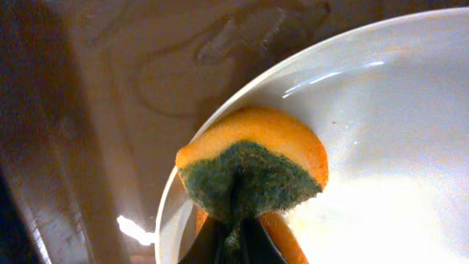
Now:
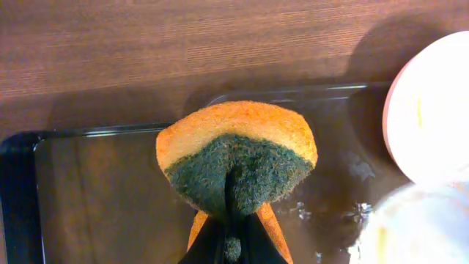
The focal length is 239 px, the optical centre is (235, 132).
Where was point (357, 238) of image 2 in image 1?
out of view
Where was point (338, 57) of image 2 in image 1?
out of view
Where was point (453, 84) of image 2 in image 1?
out of view
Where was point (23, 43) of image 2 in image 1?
out of view
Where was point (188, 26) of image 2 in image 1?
out of view
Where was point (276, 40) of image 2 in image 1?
out of view
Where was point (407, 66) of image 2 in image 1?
out of view
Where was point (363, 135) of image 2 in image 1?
out of view
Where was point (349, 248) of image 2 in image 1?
out of view
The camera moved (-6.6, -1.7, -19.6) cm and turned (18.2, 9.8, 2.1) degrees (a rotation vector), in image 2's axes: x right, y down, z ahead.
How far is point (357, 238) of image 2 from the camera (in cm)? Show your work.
Same point in image 1: out of view, so can't triangulate
Depth by eye ≈ 29.9 cm
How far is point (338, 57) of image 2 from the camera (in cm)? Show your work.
Same point in image 1: out of view, so can't triangulate
Depth by eye ≈ 29.6 cm
